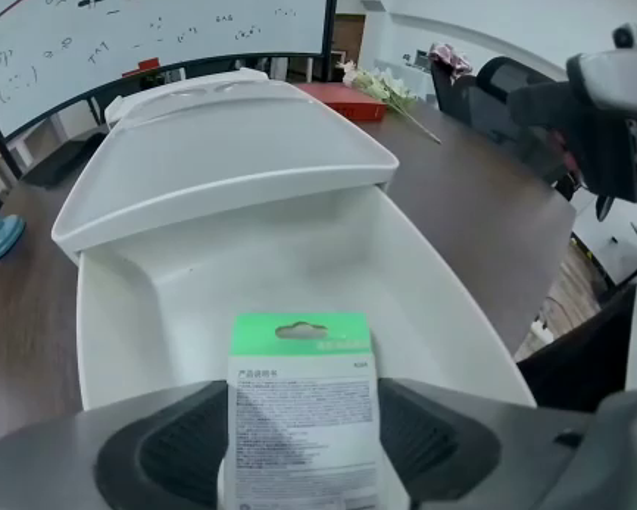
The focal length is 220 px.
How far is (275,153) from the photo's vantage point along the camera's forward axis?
0.392 feet

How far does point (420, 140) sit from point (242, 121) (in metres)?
0.375

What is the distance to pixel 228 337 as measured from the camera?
120mm

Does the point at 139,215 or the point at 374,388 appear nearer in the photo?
the point at 139,215

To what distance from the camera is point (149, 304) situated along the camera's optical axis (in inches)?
4.50

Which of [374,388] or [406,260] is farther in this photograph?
[406,260]

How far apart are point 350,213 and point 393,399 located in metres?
0.107

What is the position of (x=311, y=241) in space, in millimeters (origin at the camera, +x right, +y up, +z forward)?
(-5, 9, 154)

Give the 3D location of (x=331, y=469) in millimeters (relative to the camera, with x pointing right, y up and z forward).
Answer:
(7, -93, 72)

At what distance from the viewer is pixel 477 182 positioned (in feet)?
1.064

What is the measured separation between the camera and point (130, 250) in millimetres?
99

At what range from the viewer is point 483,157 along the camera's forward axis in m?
0.416

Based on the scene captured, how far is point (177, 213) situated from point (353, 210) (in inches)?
3.96

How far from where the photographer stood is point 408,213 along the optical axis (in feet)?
0.781

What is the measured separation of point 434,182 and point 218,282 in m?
0.305

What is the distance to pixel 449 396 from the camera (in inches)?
2.49

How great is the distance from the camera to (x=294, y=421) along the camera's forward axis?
0.079m

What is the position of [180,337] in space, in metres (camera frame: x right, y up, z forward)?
(-0.084, -0.050, 0.114)

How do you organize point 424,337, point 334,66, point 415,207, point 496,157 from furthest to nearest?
point 334,66
point 496,157
point 415,207
point 424,337

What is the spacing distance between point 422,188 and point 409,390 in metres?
0.267

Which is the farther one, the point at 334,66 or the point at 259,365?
the point at 334,66

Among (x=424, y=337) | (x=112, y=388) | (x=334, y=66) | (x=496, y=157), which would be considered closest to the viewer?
(x=112, y=388)

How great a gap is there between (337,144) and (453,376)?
6.12 inches
